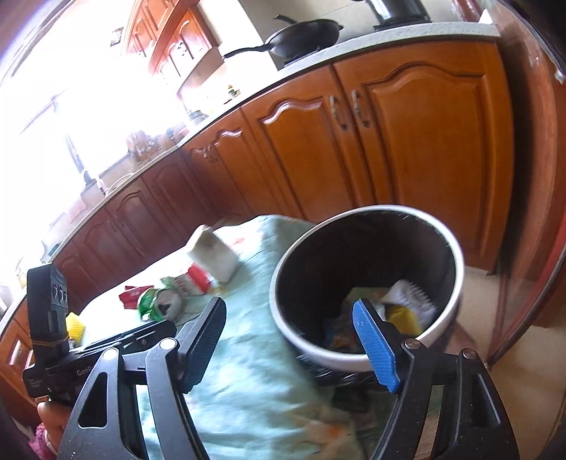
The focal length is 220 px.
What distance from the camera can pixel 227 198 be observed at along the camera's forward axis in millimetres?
1336

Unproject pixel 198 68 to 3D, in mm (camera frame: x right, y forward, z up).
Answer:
(-616, 1049, 1194)

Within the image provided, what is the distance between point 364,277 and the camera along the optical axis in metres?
0.300

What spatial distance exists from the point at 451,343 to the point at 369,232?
0.295 metres

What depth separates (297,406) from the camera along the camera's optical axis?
140mm

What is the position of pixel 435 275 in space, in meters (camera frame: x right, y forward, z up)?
(0.169, 0.204, -0.038)

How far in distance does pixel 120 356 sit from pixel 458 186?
64.8 centimetres

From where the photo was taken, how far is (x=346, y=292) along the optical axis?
307 mm

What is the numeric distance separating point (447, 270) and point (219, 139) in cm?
106.4

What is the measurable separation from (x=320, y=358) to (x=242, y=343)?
0.292 feet

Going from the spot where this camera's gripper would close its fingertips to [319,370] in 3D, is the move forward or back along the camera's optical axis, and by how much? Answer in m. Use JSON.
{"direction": "forward", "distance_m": 0.031}

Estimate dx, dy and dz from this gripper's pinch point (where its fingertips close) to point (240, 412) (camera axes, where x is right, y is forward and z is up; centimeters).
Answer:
(-4.1, 1.0, -10.8)

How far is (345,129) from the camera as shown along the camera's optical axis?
536 millimetres

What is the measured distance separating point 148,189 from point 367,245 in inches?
57.58

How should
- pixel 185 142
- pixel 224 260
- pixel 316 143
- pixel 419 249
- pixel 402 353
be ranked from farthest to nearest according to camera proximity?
pixel 185 142 > pixel 316 143 > pixel 224 260 > pixel 419 249 > pixel 402 353

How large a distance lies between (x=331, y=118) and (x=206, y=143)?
0.796 m

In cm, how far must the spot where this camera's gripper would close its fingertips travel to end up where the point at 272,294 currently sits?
8.6

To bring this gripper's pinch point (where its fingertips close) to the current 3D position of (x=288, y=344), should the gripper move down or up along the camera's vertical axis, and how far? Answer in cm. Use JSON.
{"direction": "down", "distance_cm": 6.1}

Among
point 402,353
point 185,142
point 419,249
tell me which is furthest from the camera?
point 185,142

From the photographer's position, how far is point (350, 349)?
23.9cm

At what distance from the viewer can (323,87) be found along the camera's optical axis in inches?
18.67

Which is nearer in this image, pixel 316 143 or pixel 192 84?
pixel 316 143

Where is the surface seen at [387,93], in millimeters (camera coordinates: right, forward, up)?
(237, 387, 351)

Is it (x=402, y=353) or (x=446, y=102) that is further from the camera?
(x=446, y=102)

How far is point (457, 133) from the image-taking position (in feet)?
1.096

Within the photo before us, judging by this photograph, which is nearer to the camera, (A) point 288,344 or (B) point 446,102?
(A) point 288,344

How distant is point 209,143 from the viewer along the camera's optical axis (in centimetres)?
102.9
